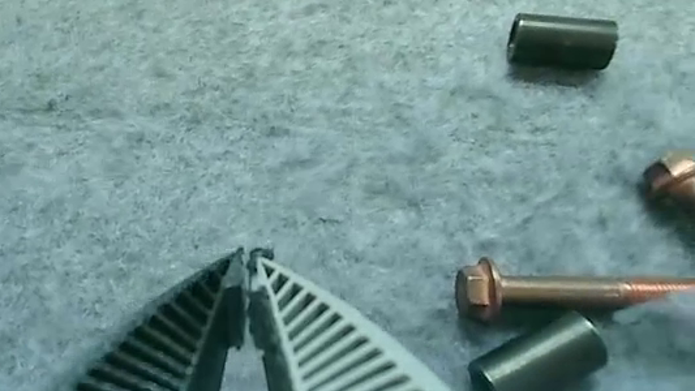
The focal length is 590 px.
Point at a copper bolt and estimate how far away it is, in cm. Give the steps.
Pixel: (670, 177)
Endpoints: (668, 154), (668, 197)
Size in the image = 197 - 154 = 43 px
Physical size ~ 1.4 cm
Distance = focal length * physical size / size in the image = 590 * 1.4 / 43 = 19.2 cm
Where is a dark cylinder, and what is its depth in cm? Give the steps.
Pixel: (543, 41)
Endpoints: (560, 67), (564, 16)
Size in the image = sqrt((564 - 560)**2 + (67 - 16)**2) = 51 px
Physical size ~ 1.8 cm
Distance = focal length * physical size / size in the image = 590 * 1.8 / 51 = 20.8 cm
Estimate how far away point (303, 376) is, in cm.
9.3
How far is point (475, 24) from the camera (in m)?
0.238
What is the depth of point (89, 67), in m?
0.250
